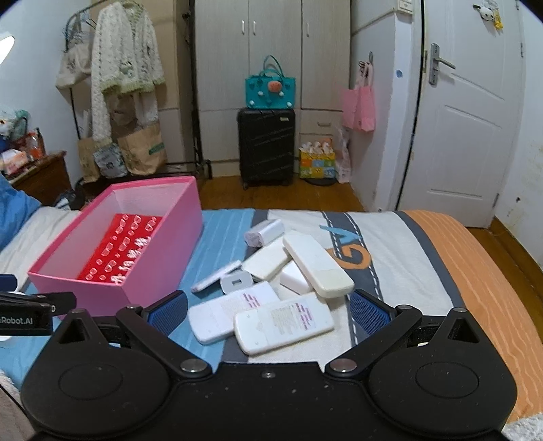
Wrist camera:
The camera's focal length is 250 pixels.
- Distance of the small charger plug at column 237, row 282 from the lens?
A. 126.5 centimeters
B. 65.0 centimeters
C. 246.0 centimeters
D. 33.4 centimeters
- D. 33.4 centimeters
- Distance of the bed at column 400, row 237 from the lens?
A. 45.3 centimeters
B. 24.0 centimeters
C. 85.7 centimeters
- A. 45.3 centimeters
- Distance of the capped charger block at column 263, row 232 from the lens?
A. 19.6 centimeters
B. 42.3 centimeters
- B. 42.3 centimeters
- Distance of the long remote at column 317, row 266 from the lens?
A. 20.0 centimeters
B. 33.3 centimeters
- B. 33.3 centimeters
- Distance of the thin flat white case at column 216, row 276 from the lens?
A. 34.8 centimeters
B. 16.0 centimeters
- A. 34.8 centimeters
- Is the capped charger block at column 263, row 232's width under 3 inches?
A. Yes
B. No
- A. Yes
